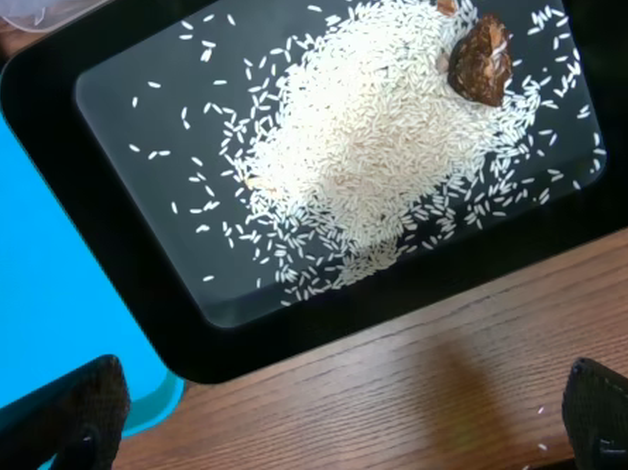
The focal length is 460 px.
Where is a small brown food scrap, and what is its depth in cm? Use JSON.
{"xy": [480, 55], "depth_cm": 20.1}
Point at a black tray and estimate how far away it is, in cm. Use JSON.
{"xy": [210, 352], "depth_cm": 26.6}
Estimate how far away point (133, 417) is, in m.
0.292
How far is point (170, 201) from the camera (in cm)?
25.6
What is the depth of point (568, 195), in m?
0.248
